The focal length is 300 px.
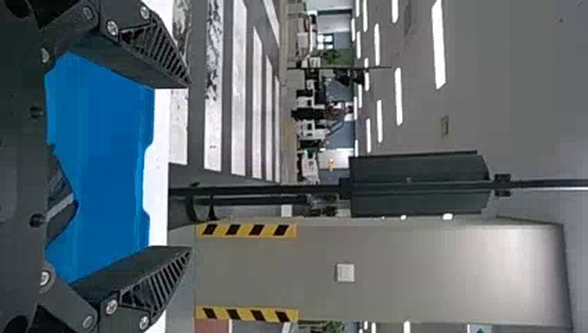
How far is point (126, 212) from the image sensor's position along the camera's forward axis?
0.348 m

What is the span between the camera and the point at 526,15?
2494 mm

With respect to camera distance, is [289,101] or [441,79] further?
[289,101]

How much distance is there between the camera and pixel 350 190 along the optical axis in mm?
1541

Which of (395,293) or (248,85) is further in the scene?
(248,85)

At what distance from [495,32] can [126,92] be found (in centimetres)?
357.2

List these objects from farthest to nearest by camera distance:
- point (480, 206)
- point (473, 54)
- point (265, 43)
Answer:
point (265, 43) → point (473, 54) → point (480, 206)

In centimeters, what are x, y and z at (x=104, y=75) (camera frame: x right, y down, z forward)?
(-23.4, -10.8, 36.0)

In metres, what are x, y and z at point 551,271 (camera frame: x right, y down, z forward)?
(1.758, 0.739, 2.080)

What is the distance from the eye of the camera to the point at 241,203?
2.412 meters

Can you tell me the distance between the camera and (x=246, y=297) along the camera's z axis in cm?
229.3

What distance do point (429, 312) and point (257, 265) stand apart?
1.297m

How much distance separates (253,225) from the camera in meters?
2.335

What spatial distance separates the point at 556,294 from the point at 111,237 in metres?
2.760

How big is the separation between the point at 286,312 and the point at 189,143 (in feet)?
4.848

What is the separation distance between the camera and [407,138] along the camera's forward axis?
615.6 cm

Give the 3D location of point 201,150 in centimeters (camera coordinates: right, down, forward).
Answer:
(-81.8, -12.3, 254.2)

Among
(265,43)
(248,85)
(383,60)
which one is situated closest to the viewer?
(248,85)

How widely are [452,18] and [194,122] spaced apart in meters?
3.545

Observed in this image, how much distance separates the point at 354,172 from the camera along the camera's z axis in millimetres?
1629

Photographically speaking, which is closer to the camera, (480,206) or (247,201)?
(480,206)

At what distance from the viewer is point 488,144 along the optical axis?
3.104 m

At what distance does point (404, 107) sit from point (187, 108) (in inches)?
203.43
